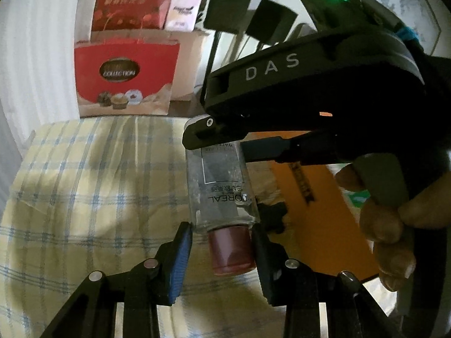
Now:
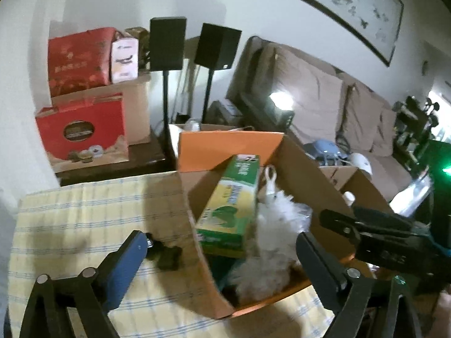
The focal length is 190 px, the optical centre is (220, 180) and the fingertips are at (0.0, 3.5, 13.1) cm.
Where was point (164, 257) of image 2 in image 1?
[264, 216]
